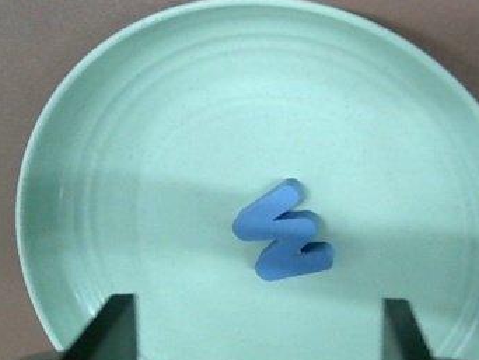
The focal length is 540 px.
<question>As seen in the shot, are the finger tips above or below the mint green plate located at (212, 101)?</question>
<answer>Below.</answer>
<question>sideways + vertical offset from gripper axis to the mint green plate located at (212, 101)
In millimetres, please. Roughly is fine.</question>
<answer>22 millimetres to the left / 68 millimetres up.</answer>
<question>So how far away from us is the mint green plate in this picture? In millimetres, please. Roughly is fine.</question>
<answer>About 216 millimetres.</answer>
